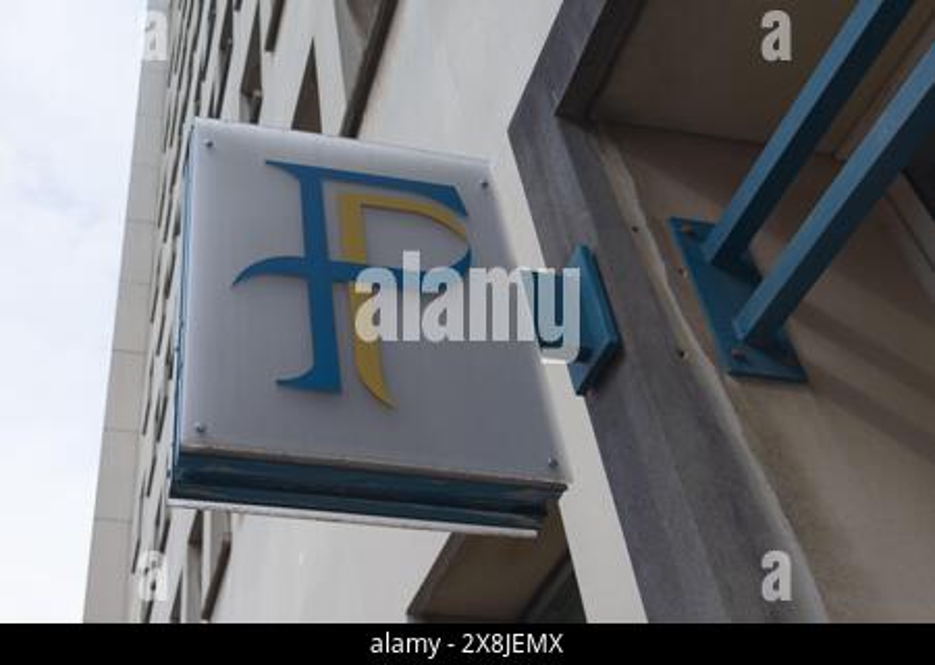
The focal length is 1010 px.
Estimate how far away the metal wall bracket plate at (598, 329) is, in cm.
254.9
